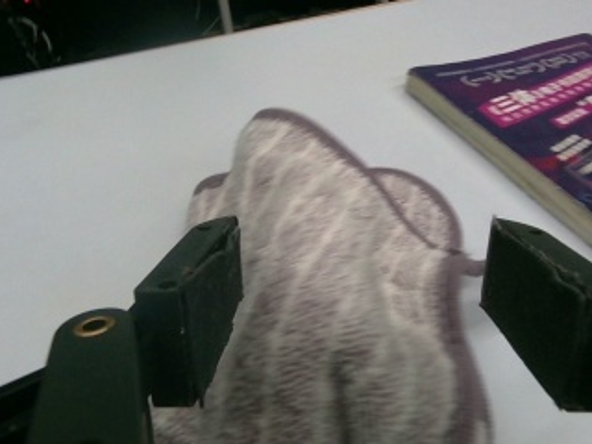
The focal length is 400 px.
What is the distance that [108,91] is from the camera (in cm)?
31.7

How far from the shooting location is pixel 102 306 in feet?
0.609

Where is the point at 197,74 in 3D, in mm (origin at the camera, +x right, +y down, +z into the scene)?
(-79, -119, 328)

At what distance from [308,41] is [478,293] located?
0.275 metres

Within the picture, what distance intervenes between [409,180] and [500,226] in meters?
0.102

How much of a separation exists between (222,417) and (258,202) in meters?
0.072

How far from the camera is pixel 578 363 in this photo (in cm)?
6.8

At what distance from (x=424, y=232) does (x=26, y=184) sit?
230mm

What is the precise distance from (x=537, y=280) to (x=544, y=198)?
161 mm

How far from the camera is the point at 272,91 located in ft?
0.994

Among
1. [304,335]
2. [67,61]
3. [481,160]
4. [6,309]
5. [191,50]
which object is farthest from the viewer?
[67,61]

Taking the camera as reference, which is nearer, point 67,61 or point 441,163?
point 441,163

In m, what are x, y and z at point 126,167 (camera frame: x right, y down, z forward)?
(-0.103, -0.034, 0.252)

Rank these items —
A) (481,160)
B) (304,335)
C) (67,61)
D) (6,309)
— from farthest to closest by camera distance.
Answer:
1. (67,61)
2. (481,160)
3. (6,309)
4. (304,335)

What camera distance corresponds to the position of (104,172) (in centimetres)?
25.0

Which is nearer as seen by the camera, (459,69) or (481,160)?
(481,160)

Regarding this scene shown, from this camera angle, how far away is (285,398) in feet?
0.376

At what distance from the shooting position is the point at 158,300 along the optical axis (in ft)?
0.226

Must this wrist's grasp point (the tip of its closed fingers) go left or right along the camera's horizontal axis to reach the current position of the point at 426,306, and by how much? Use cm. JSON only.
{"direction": "right", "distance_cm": 2.6}

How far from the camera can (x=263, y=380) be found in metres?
0.118

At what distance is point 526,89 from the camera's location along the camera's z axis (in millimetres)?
273

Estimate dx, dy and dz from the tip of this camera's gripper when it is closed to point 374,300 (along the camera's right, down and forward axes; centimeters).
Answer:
(0.7, 1.8, 1.4)

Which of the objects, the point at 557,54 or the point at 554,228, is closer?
the point at 554,228

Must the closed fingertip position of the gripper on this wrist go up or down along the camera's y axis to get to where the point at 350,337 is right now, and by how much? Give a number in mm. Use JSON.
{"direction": "down", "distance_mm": 27}

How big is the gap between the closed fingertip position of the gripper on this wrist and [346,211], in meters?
0.036

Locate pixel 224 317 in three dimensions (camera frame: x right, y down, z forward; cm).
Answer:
(-1.5, 2.1, 8.8)

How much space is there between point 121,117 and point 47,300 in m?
0.150
